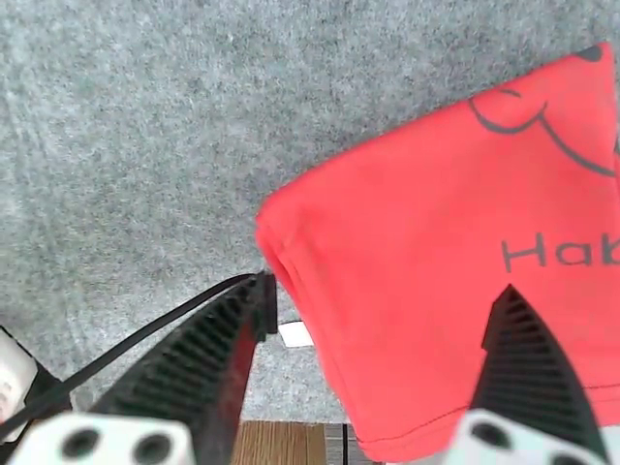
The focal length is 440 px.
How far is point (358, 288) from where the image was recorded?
192 millimetres

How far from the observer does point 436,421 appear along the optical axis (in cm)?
21.1

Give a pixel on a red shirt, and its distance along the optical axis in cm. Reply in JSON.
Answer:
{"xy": [455, 242], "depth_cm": 18.2}

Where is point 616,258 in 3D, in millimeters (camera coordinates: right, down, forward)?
(123, 13, 173)

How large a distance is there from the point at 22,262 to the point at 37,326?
1.42 inches

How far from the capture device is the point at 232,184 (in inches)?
7.15

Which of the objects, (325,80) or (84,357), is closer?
(325,80)

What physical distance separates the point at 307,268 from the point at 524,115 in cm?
9.9

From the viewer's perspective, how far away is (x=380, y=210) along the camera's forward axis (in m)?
0.177

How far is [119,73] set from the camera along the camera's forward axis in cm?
16.3

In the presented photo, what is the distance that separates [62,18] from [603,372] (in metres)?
0.258

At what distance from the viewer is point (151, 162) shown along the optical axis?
17.8cm

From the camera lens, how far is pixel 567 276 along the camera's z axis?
0.596 feet

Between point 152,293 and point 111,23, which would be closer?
point 111,23

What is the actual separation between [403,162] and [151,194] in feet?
0.339

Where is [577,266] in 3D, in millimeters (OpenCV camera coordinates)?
(111, 17, 179)

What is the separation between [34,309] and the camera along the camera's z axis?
209 millimetres
